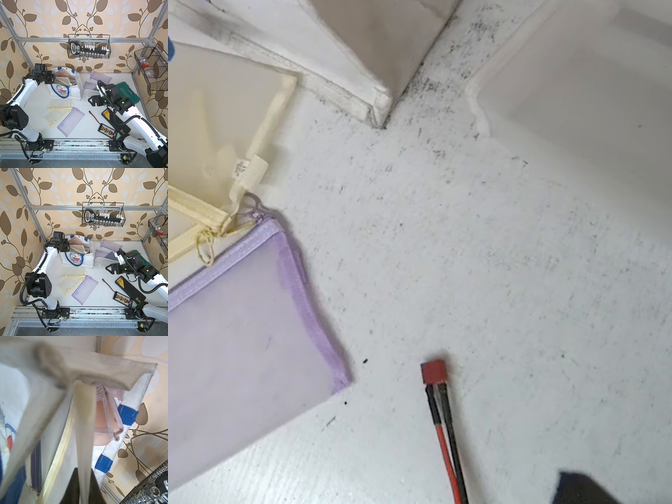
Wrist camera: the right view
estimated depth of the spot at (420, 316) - 13 in
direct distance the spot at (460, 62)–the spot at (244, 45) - 6 in
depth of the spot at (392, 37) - 13 in
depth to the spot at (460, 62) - 14 in
